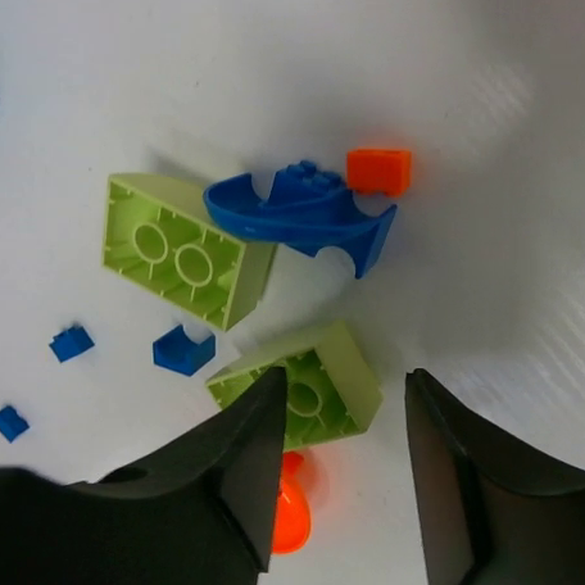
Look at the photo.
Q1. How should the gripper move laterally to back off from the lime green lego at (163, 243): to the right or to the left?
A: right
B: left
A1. A

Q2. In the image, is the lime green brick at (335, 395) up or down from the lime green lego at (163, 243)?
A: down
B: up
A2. A

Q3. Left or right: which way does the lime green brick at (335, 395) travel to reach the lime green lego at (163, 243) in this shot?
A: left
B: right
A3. A

